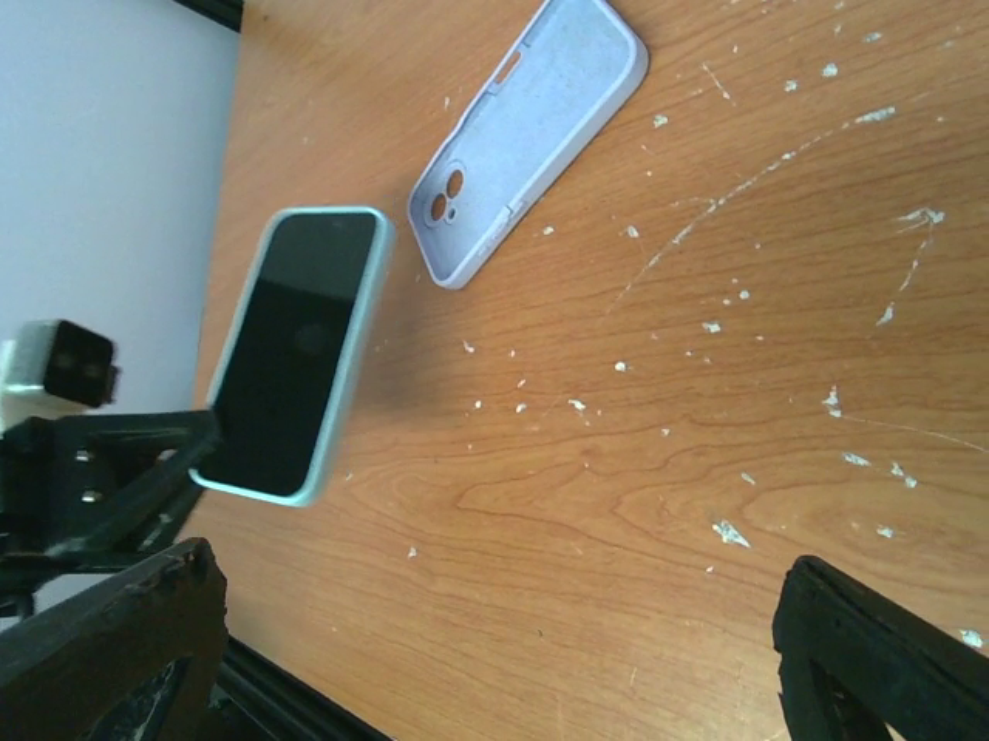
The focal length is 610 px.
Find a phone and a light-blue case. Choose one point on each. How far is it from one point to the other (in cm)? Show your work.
Phone: at (283, 385), depth ≈ 28.6 cm
Light-blue case: at (376, 270), depth ≈ 29.1 cm
Offset in the image plane ≈ 7.0 cm
Depth offset = 29.1 - 28.6 = 0.5 cm
Total distance = √(offset in the image plane² + depth offset²) = √(7.0² + 0.5²) = 7.0 cm
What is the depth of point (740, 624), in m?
0.193
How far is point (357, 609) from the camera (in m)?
0.354
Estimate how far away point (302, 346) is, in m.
0.290
